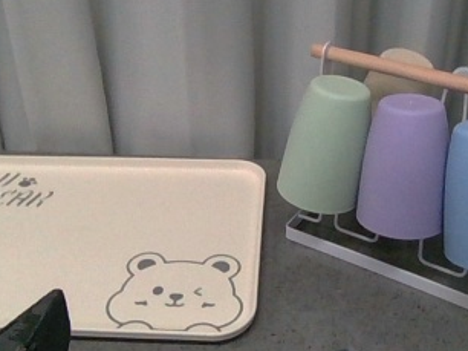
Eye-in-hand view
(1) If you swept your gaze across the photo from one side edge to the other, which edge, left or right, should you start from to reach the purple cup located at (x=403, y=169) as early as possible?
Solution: right
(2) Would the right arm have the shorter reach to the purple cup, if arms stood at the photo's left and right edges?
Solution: yes
